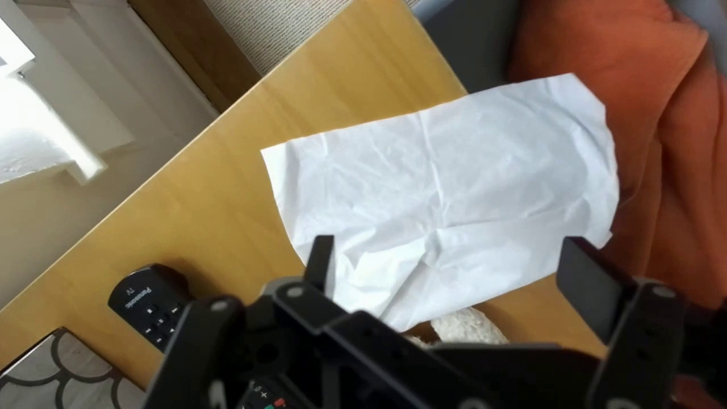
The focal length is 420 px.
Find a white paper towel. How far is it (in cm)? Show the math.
Position in the image: (450, 189)
Edges: (294, 248), (616, 166)
Span in the image = √((616 - 294)² + (248 - 166)²) = 332 px
Real span ≈ 20.2 cm
Distance from the camera = focal length × real span / span in the image = 420 × 20.2 / 332 = 25.6 cm
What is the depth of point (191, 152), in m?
0.265
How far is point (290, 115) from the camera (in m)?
0.251
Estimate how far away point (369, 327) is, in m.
0.092
